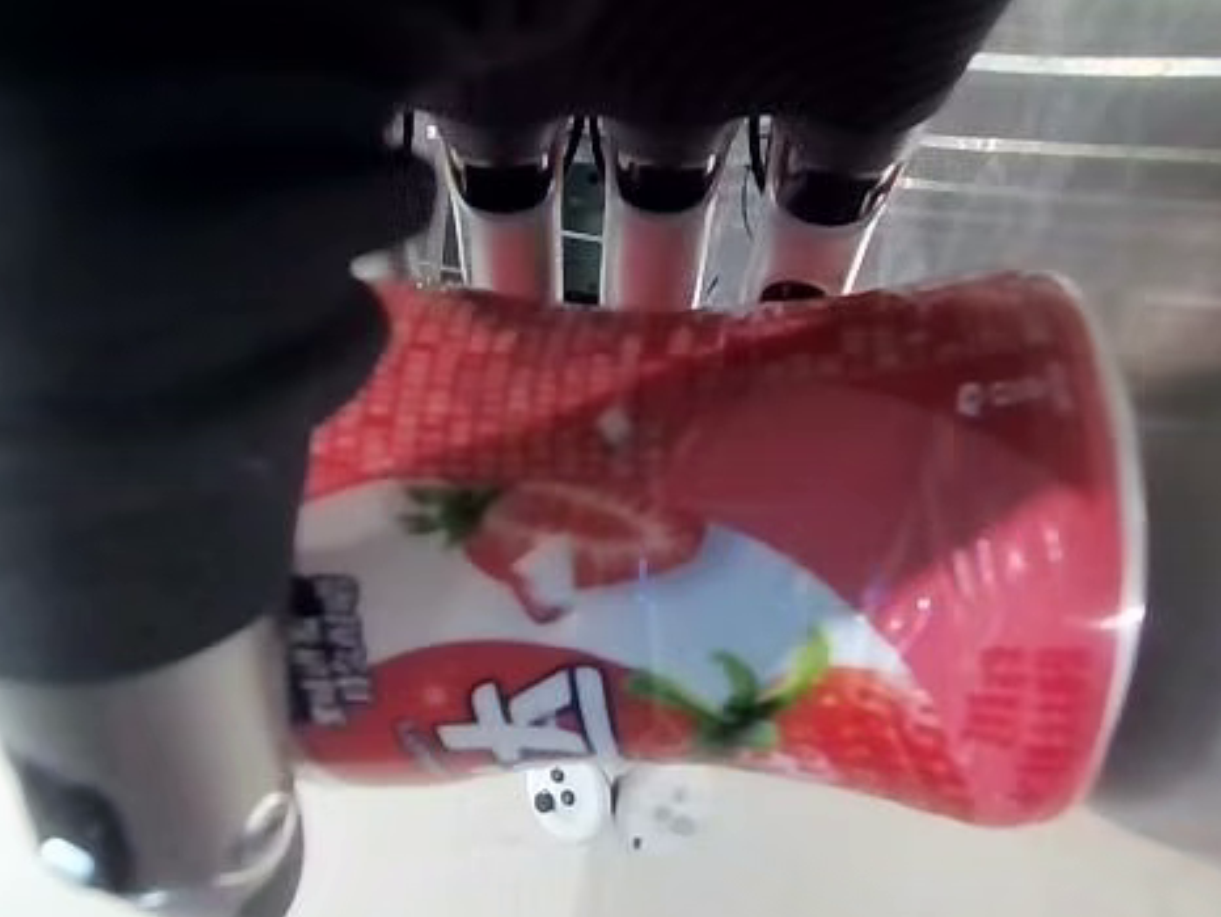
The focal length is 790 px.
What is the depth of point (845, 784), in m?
0.09
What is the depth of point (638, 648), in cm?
8.8
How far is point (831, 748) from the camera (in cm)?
8.8
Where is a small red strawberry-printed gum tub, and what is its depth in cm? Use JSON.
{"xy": [813, 543], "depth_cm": 8.5}
